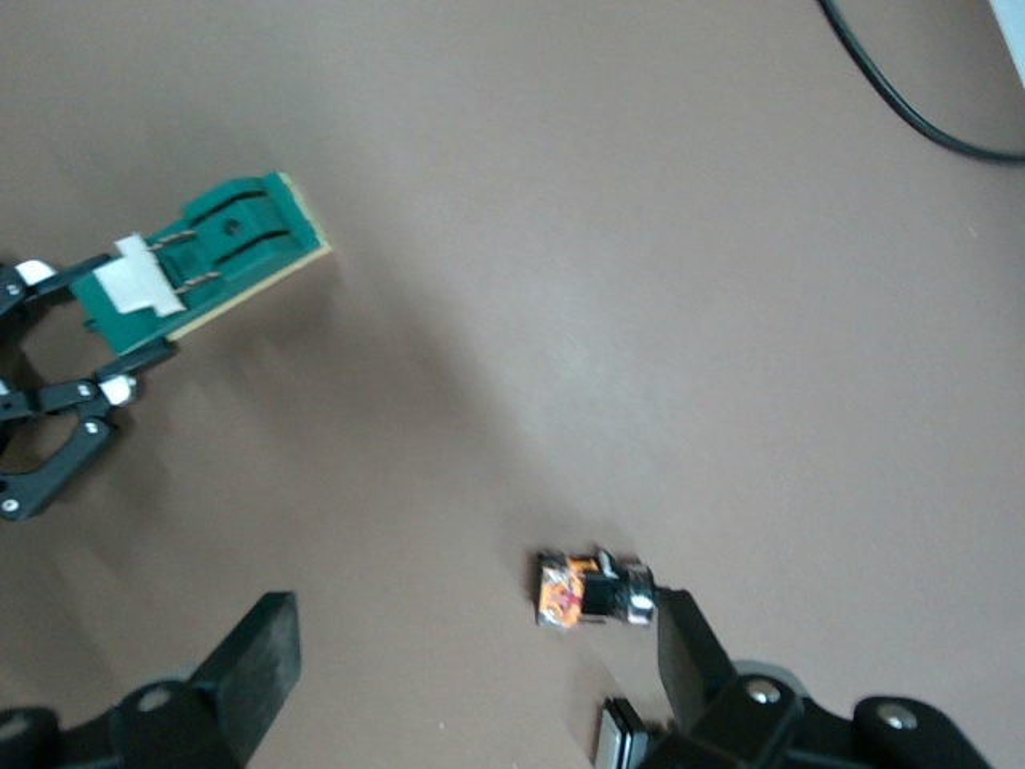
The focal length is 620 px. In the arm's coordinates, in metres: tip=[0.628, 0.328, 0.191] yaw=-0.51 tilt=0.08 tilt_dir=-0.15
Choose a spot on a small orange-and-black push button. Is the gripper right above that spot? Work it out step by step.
Small orange-and-black push button: pixel (585, 588)
Spot straight below the gripper: (469, 459)
Gap right in the image ≈ 0.062 m
Gap up in the image ≈ -0.071 m
Image right, in the arm's axes = (cos(yaw), sin(yaw)) = (cos(-0.51), sin(-0.51)) = (0.873, -0.488)
Image up, in the arm's axes = (-sin(yaw), cos(yaw)) = (0.488, 0.873)
Move = gap right * image right + gap up * image up = 0.062 * (0.873, -0.488) + (-0.071) * (0.488, 0.873) = (0.019, -0.092) m
New position = tip + move = (0.628, 0.328) + (0.019, -0.092) = (0.647, 0.236) m
Distance to move = sqrt(0.019^2 + (-0.092)^2) = 0.094 m
Lined up (within 0.02 m)? 0.094 >= 0.02, so no
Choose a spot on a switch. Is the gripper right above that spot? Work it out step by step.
Switch: pixel (215, 255)
Spot straight below the gripper: (469, 459)
Gap right in the image ≈ -0.121 m
Gap up in the image ≈ 0.112 m
Image right, in the arm's axes = (cos(yaw), sin(yaw)) = (cos(-0.51), sin(-0.51)) = (0.873, -0.488)
Image up, in the arm's axes = (-sin(yaw), cos(yaw)) = (0.488, 0.873)
Move = gap right * image right + gap up * image up = -0.121 * (0.873, -0.488) + 0.112 * (0.488, 0.873) = (-0.051, 0.157) m
New position = tip + move = (0.628, 0.328) + (-0.051, 0.157) = (0.577, 0.485) m
Distance to move = sqrt((-0.051)^2 + 0.157^2) = 0.165 m
Lined up (within 0.02 m)? 0.165 >= 0.02, so no
